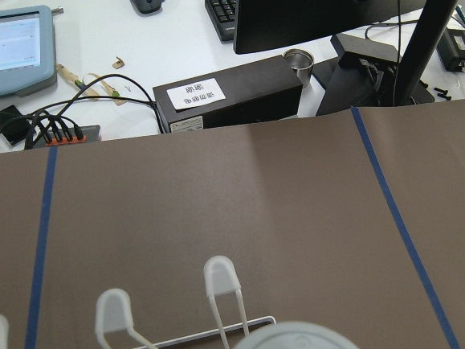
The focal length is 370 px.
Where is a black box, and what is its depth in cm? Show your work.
Position in the image: (261, 90)
Edge pixels: (161, 117), (300, 81)
Size in pixels = sqrt((300 - 161)^2 + (117 - 81)^2) = 144 px
True size ≈ 22.7 cm
Distance = focal length * true size / size in pixels = 370 * 22.7 / 144 = 58.3 cm
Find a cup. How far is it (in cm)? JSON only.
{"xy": [300, 60], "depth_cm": 65.9}
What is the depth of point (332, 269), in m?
0.401
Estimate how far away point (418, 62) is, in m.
0.570
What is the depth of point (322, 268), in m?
0.401
